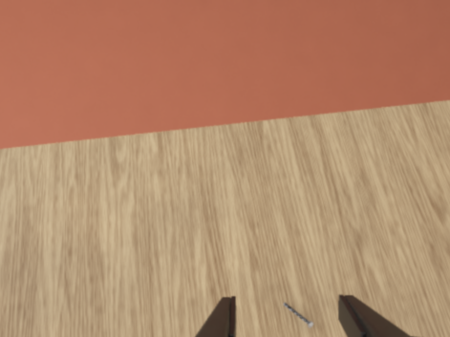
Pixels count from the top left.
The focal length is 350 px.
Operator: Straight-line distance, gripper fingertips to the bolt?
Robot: 7.3 inches
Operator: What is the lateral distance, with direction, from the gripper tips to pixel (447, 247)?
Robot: Right: 6.6 inches
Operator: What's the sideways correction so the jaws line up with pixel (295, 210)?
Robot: Right: 1.4 inches
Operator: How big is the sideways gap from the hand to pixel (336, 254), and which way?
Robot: Right: 2.7 inches
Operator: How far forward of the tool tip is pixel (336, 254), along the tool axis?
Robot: 7.4 inches
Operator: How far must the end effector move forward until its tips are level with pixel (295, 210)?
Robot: 8.1 inches
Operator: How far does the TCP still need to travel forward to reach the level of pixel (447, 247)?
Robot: 7.9 inches
